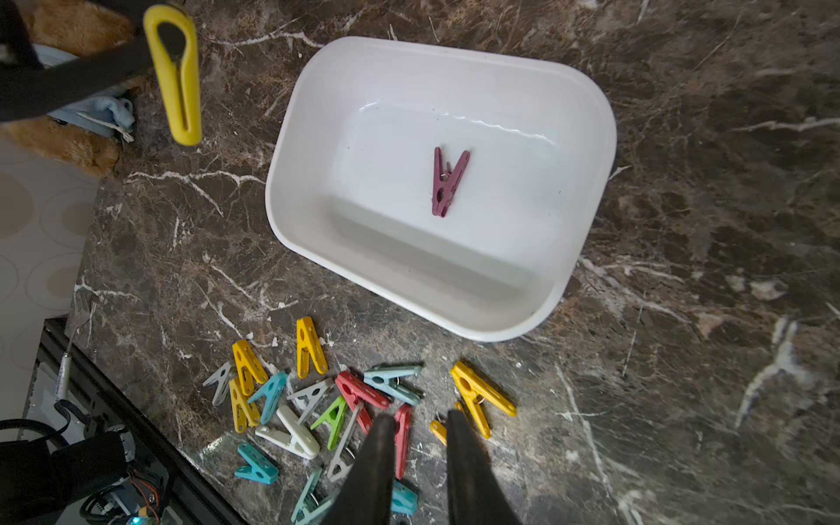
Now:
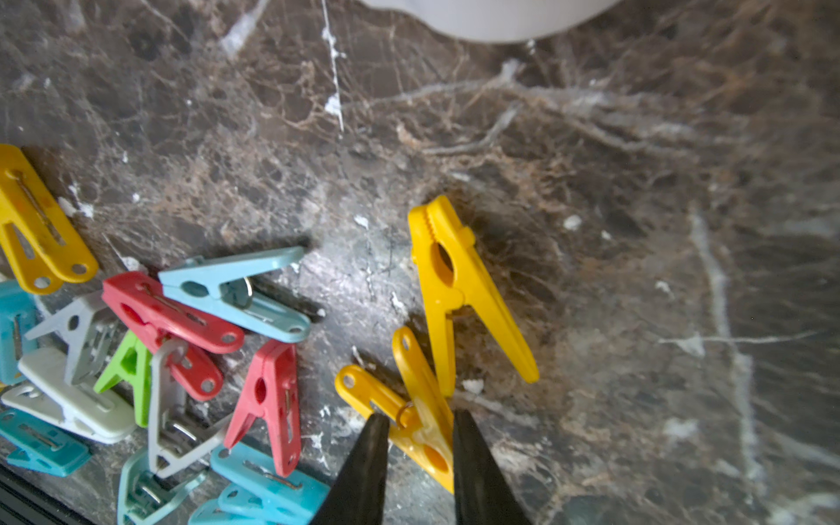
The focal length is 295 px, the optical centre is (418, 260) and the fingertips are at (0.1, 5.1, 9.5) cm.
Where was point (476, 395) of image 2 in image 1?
[488, 437]
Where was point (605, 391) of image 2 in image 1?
[540, 436]
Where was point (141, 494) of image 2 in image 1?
[309, 498]
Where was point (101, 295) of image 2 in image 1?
[334, 380]
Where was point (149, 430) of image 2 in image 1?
[337, 449]
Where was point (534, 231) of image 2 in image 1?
[506, 367]
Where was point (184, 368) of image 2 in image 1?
[362, 416]
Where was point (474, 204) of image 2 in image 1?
[484, 355]
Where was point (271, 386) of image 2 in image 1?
[402, 426]
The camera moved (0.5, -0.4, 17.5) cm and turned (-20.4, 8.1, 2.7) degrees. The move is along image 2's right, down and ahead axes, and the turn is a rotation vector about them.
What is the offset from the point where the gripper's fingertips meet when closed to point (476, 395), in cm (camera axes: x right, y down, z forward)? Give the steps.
Match in image 1: (488, 437)
Lens distortion: small, but non-square pixels can throw off triangulation
Depth ~ 10.1 cm
Right of the camera ~ 2.0 cm
Down from the camera ~ 4.3 cm
From the fingertips = (right, down, depth) - fingertips = (2.0, 4.3, 10.1) - (0.1, 5.1, 9.5) = (1.9, -0.8, 0.6) cm
Between the fingers? maybe
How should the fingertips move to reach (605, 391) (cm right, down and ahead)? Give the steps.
Match in image 1: (540, 436)
Lens distortion: small
Without the rotation = (540, 436) rotated by (20.4, -8.1, -2.7) degrees = (486, 306)
Parallax in x = 486 - 605 = -119 px
Pixels from centre = 486 - 418 = 68 px
Depth = (focal length * move right - pixels from centre * move ahead) / parallax = (295 * 0.5 - 68 * 17.5) / (-119) = (147.5 - 1190) / (-119) = -1042.5 / (-119) = 8.8 cm
Right of the camera ~ 5.6 cm
Down from the camera ~ 3.6 cm
From the fingertips = (right, down, depth) - fingertips = (5.6, 3.6, 8.8) - (0.1, 5.1, 9.5) = (5.5, -1.5, -0.7) cm
Between the fingers? no
